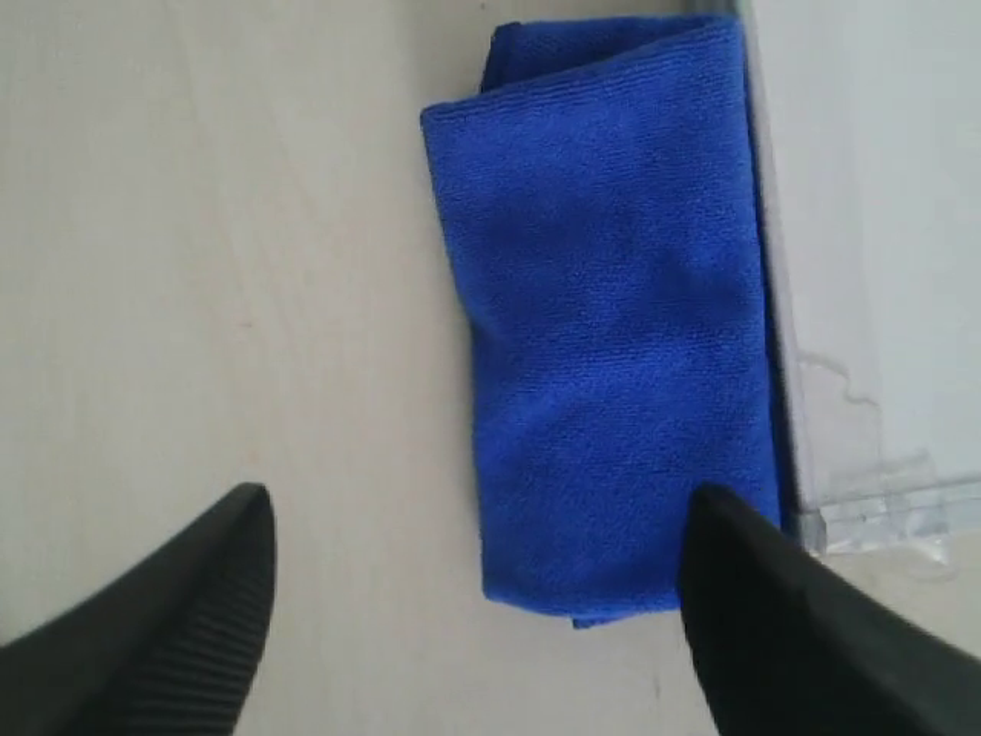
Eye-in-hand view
I'd like to know the vertical offset, gripper frame, from my fingers' line to the cloth at pixel (x=615, y=307). [millimeters] A rough figure will do. Number only. Positive means up.
Answer:
+10
how far left-right is the cloth at pixel (x=615, y=307) relative to the hand
[millimeters] A rough figure will do. Number only. Positive means right.
Answer:
+35
How far to go forward till I'm level with the cloth at pixel (x=615, y=307), in millimeters? A rough figure will do. Number only.
Answer:
87
